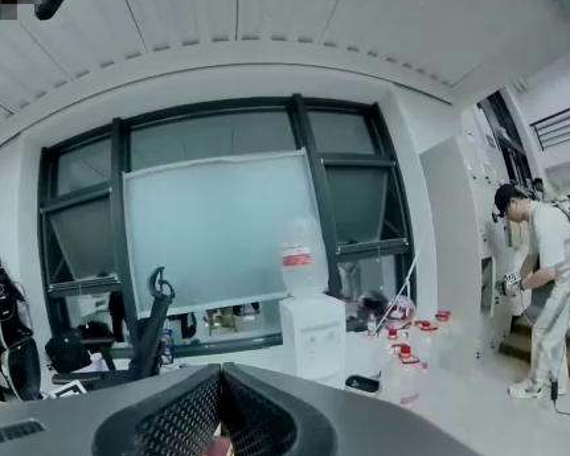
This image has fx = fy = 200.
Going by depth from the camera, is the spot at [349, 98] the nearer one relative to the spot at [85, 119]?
No.
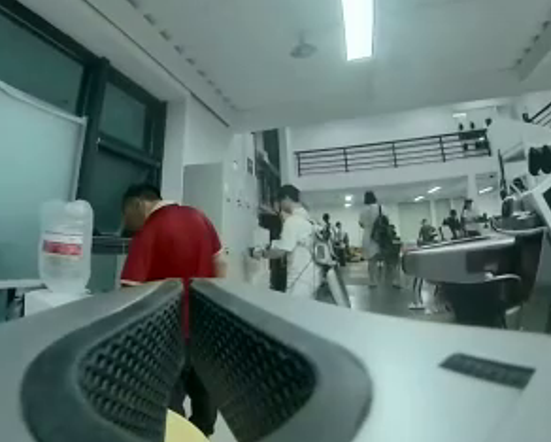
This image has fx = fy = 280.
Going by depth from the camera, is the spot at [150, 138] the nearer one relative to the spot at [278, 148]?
Yes.
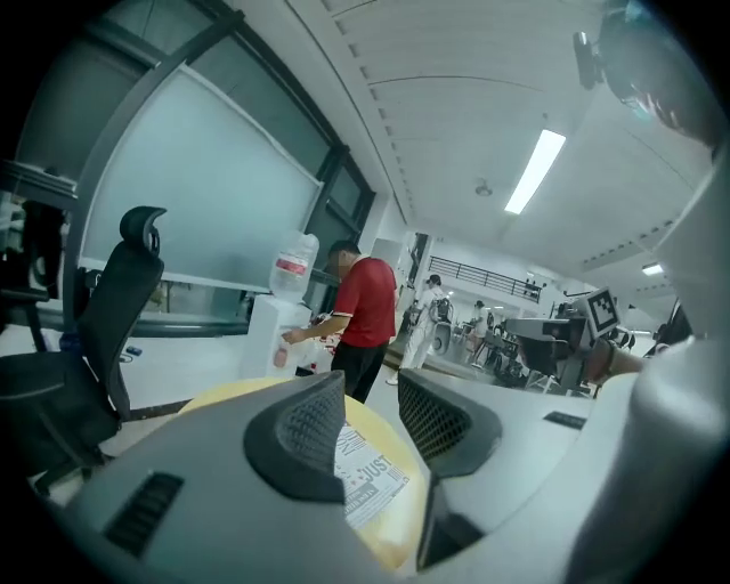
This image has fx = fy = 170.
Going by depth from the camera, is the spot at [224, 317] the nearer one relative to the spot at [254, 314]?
No.
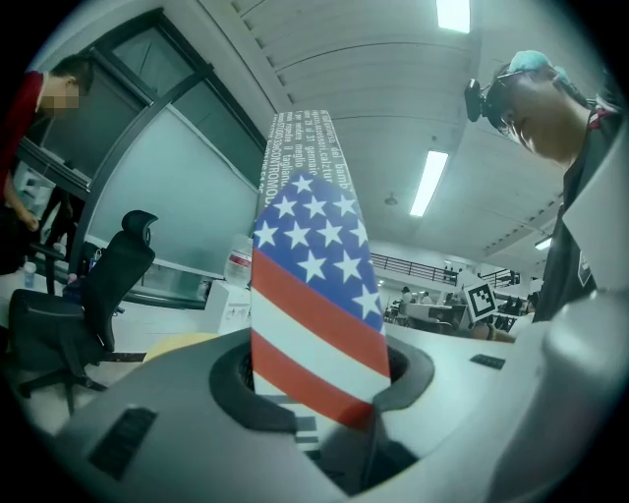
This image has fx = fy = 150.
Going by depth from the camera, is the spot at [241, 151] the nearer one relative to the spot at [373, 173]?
Yes.
